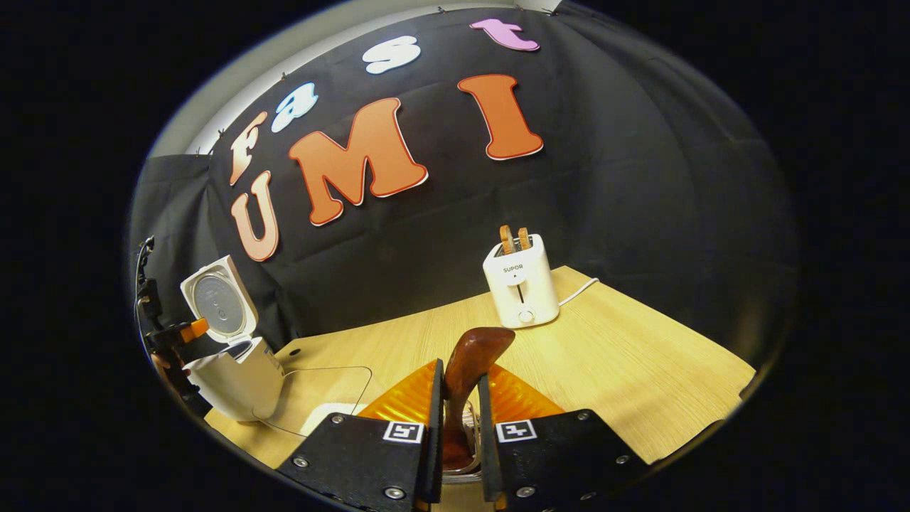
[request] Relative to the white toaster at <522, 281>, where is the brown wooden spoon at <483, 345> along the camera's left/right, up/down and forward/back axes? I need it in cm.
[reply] Left 11.7cm, down 0.3cm and back 32.7cm.
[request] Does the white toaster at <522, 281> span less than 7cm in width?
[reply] No.
